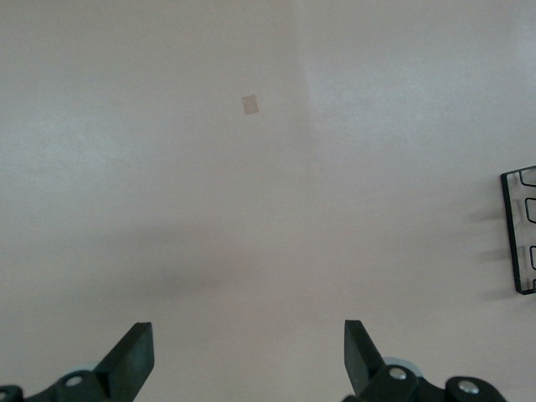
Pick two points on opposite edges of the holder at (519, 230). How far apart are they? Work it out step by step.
True size ≈ 22.1 cm
Edges: (517, 170), (517, 291)
Size in the image = 291 - 170 = 121 px
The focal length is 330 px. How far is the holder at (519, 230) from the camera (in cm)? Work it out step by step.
Depth = focal length × true size / size in the image = 330 × 22.1 / 121 = 60.3 cm
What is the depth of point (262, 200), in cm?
56.9
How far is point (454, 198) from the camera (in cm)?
56.8
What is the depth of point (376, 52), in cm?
53.7
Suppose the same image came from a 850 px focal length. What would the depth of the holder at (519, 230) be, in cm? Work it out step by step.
Depth = focal length × true size / size in the image = 850 × 22.1 / 121 = 155.2 cm
